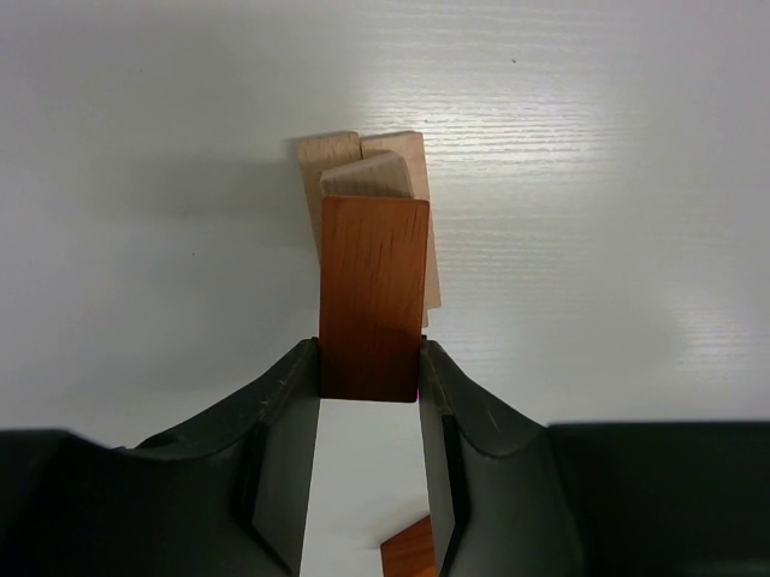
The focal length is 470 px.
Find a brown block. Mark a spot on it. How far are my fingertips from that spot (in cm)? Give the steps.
Where the fingertips would meet: pixel (368, 347), depth ≈ 14.9 cm
Brown block: pixel (375, 237), depth ≈ 12.9 cm
Ahead = object depth - fingertip depth = 12.9 - 14.9 = -2.0 cm
Right of the fingertips ≈ 0.3 cm
Down from the fingertips ≈ -3.3 cm
Straight-line distance = sqrt(ahead^2 + right^2 + down^2) = sqrt((-2.0)^2 + 0.3^2 + (-3.3)^2) = 3.9 cm
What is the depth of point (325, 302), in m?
0.133
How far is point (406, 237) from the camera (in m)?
0.129
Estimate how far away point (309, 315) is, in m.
0.218
